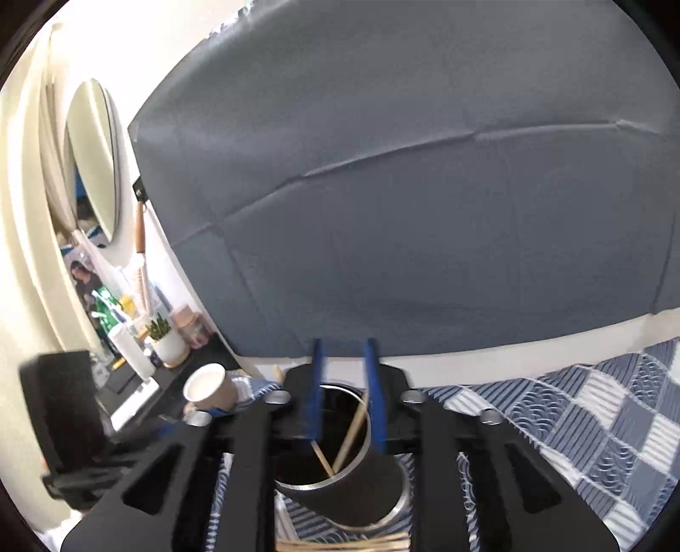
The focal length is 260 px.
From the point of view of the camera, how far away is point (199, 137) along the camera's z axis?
32.6 cm

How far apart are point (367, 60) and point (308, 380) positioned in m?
0.307

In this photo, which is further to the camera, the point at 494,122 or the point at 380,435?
the point at 494,122

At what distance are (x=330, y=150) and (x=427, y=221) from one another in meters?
0.142

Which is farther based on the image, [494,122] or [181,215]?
[181,215]

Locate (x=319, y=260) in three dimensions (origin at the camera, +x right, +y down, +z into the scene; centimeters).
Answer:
(-2.7, -3.2, 36.9)

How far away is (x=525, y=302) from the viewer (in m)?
0.293

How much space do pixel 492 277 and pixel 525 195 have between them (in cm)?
11.5

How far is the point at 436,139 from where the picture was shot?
23.6cm

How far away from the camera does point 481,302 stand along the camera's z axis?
318 millimetres

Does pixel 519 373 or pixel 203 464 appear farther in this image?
pixel 519 373

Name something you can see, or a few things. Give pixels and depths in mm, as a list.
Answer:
- small plant (164, 340): 483 mm

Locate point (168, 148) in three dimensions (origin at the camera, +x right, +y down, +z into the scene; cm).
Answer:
(-31.2, -24.5, 35.7)

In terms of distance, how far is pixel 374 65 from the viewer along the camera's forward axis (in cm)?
21.1

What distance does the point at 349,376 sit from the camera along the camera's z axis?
1.539 feet

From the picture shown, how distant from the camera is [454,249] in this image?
11.62 inches

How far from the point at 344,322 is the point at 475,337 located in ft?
0.684

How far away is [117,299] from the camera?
674 millimetres
